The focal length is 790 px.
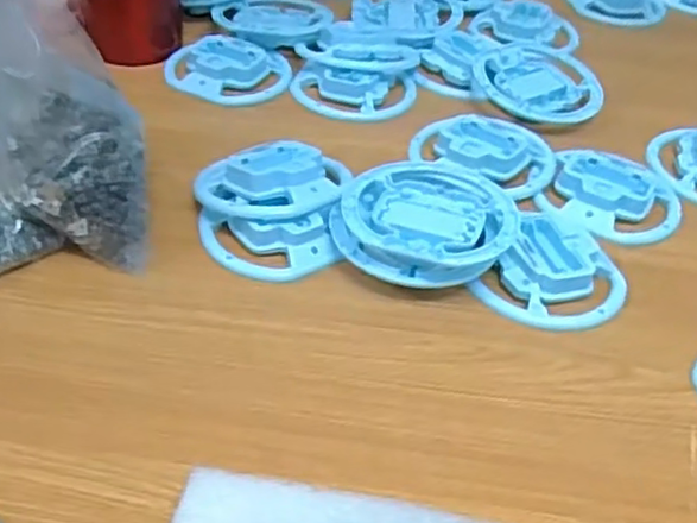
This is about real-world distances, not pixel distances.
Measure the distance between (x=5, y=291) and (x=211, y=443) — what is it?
0.542 feet

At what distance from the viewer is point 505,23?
76.9 centimetres

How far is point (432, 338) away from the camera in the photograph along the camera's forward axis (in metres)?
0.46

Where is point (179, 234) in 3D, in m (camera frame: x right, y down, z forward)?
(-0.108, -0.017, 0.498)

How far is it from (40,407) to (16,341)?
0.05 meters

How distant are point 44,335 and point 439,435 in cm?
22.0

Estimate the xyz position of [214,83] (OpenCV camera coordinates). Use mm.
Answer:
(-110, -145, 637)

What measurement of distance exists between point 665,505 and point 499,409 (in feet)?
0.29

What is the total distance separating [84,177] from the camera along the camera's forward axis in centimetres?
44.7

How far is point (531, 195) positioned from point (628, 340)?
13.6cm

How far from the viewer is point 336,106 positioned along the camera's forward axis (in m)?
0.64

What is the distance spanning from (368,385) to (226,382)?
77 mm

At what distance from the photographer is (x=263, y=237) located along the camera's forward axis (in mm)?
489

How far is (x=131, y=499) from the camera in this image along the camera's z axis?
0.36 metres

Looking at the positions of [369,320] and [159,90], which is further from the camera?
[159,90]

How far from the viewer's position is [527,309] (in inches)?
18.83

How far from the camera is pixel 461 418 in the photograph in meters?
0.41

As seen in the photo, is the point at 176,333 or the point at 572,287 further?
the point at 572,287

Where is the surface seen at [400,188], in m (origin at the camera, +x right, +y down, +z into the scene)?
(0.034, -0.047, 0.513)

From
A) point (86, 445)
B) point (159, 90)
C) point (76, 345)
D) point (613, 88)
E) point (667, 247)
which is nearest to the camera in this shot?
point (86, 445)

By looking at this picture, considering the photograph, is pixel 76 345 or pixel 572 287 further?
pixel 572 287

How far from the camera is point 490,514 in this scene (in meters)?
0.37

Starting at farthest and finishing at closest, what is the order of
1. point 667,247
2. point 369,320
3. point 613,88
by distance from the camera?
1. point 613,88
2. point 667,247
3. point 369,320
